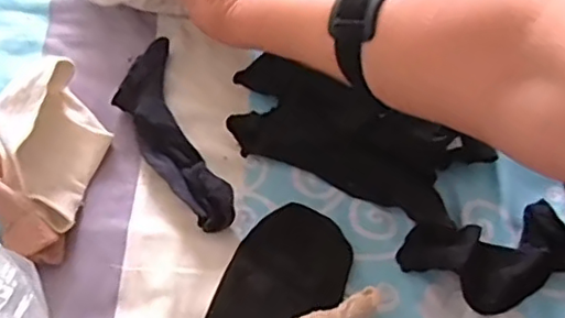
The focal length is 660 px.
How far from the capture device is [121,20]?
1.845 ft

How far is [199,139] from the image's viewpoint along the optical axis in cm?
51.4

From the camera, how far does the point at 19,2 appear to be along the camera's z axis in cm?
57.6

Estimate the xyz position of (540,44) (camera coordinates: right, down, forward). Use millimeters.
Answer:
(122, -54, 314)

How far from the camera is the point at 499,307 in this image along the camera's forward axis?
44.8 centimetres

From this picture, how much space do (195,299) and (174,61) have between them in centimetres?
20.4

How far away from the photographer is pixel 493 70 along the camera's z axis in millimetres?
336

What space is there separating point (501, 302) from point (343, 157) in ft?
0.491

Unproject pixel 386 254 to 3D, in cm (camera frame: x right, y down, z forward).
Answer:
(7.5, 6.9, 47.5)

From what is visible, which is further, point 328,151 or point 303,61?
point 328,151

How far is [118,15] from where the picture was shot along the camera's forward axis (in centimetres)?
56.2

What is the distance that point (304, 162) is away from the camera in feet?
1.650

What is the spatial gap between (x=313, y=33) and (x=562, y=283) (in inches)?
9.83

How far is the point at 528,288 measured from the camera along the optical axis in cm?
45.0

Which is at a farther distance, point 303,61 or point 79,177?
point 79,177

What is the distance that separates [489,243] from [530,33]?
0.196 metres

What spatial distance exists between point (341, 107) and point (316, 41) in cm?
6.4

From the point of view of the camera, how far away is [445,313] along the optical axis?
1.497ft

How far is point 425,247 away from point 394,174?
5.8 cm

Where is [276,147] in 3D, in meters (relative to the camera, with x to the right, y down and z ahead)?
(-0.004, -0.008, 0.505)
